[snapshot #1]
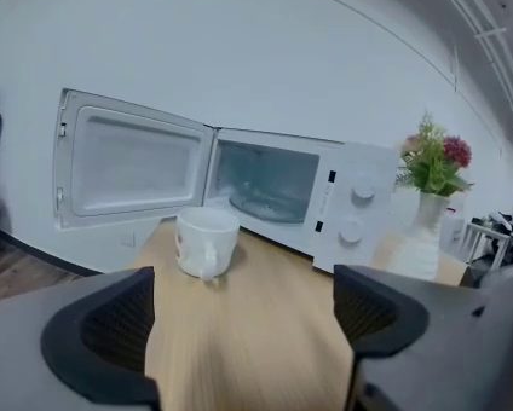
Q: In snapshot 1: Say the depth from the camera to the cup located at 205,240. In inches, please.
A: Around 9.8 inches.
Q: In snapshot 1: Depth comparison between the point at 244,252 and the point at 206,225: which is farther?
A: The point at 244,252.
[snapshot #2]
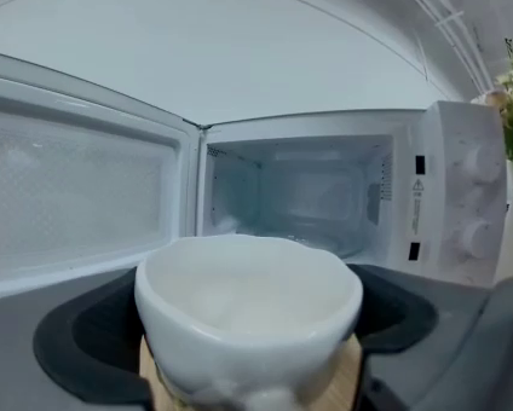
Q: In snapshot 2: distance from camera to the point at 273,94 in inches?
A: Around 29.7 inches.
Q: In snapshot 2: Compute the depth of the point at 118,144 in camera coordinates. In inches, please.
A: Around 6.9 inches.
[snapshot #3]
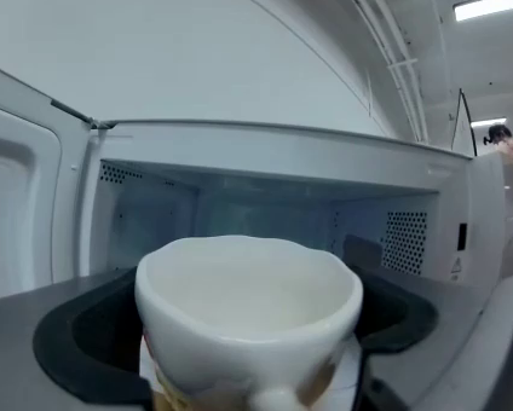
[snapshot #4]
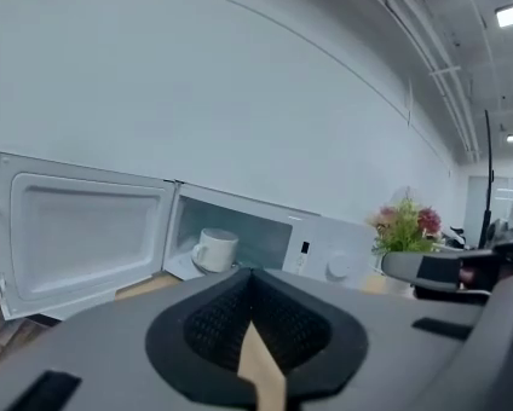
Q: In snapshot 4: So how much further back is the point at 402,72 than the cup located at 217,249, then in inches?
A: Around 44.9 inches.
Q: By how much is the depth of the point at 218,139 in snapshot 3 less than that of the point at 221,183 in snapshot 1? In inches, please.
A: 17.8 inches.
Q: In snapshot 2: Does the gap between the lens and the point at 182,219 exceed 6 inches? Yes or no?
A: Yes.
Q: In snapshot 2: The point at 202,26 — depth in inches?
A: Around 24.0 inches.
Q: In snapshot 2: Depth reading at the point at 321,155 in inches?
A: Around 16.8 inches.
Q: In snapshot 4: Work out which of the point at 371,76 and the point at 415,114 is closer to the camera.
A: The point at 371,76.
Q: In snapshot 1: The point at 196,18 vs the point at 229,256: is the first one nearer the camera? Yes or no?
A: No.
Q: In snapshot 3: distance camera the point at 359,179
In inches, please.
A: Around 4.4 inches.
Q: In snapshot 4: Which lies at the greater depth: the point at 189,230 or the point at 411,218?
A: The point at 189,230.
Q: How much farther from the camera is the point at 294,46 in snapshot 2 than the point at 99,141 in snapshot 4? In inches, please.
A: 5.4 inches.
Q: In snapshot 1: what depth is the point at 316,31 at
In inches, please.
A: Around 30.7 inches.
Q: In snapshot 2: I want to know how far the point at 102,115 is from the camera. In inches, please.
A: Around 5.6 inches.
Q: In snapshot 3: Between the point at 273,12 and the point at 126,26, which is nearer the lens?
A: The point at 126,26.
